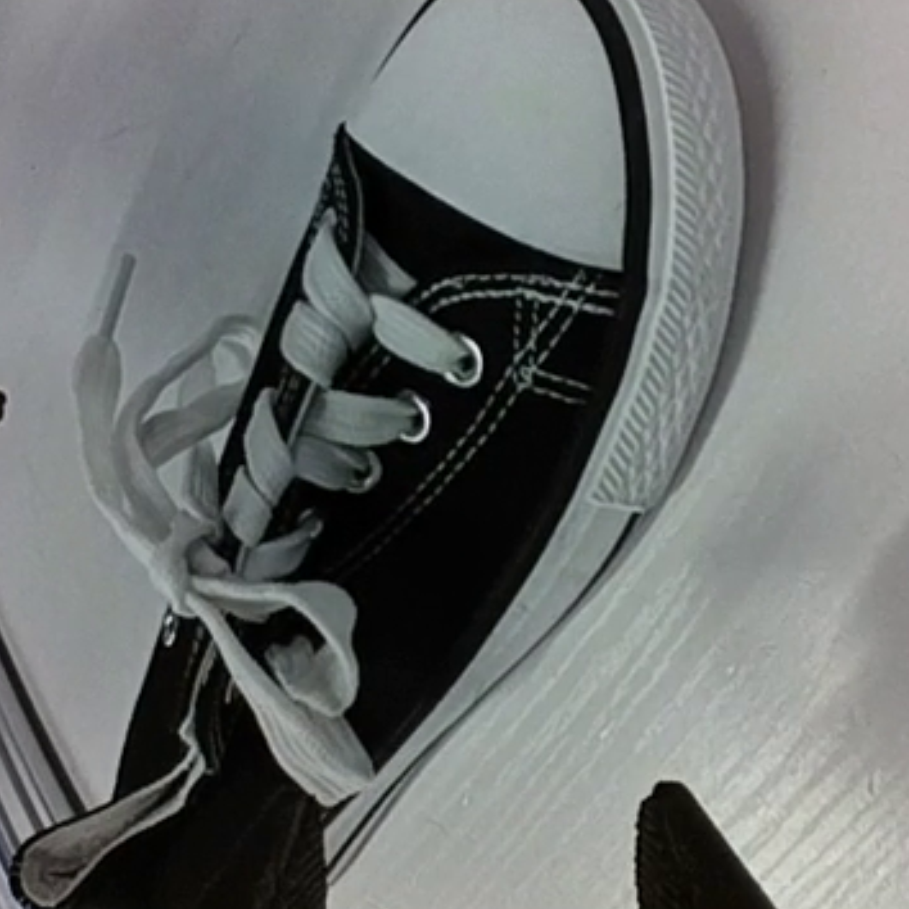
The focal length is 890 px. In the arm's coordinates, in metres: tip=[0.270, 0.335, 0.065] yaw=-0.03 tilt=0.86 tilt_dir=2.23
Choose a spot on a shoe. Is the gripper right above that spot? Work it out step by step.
Shoe: at (463, 412)
Spot straight below the gripper: (723, 703)
Error right in the picture ~ -0.034 m
Error up in the picture ~ 0.053 m
Picture right, in the arm's axes = (cos(yaw), sin(yaw)) = (cos(-0.03), sin(-0.03)) = (1.000, -0.030)
Picture up, in the arm's axes = (-sin(yaw), cos(yaw)) = (0.030, 1.000)
Move = error right * picture right + error up * picture up = -0.034 * (1.000, -0.030) + 0.053 * (0.030, 1.000) = (-0.032, 0.054) m
Target = tip + move = (0.270, 0.335) + (-0.032, 0.054) = (0.238, 0.389) m
Distance to move = sqrt((-0.032)**2 + 0.054**2) = 0.063 m
Lined up (within 0.02 m)? 0.063 >= 0.02, so no
